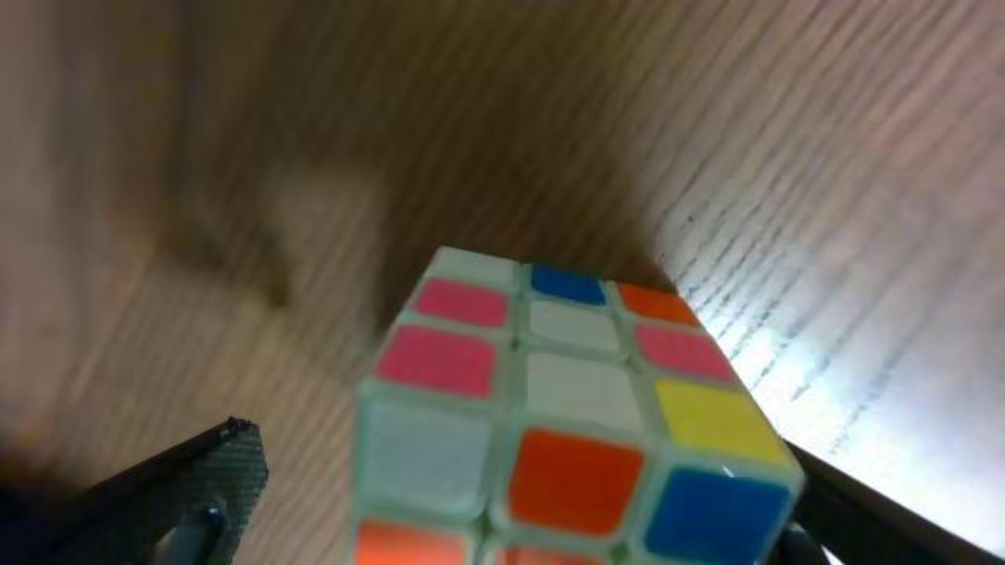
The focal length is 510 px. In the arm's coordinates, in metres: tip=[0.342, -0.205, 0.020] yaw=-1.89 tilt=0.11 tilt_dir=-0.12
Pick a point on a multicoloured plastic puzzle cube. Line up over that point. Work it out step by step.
Multicoloured plastic puzzle cube: pixel (562, 422)
Where the gripper would land: (500, 381)
Gap right in the picture ≈ 0.008 m
Gap up in the picture ≈ 0.027 m, ignoring height (the point only appears below the landing spot because of the viewpoint)
Picture right, in the arm's axes = (cos(yaw), sin(yaw)) = (cos(-1.89), sin(-1.89)) = (-0.314, -0.949)
Picture up, in the arm's axes = (-sin(yaw), cos(yaw)) = (0.949, -0.314)
Move = gap right · picture right + gap up · picture up = 0.008 · (-0.314, -0.949) + 0.027 · (0.949, -0.314) = (0.023, -0.016) m
Target = tip + move = (0.342, -0.205) + (0.023, -0.016) = (0.365, -0.221) m
Length of the move = √(0.023² + (-0.016)²) = 0.028 m
Lined up already (within 0.02 m)? 0.028 ≥ 0.02, so no
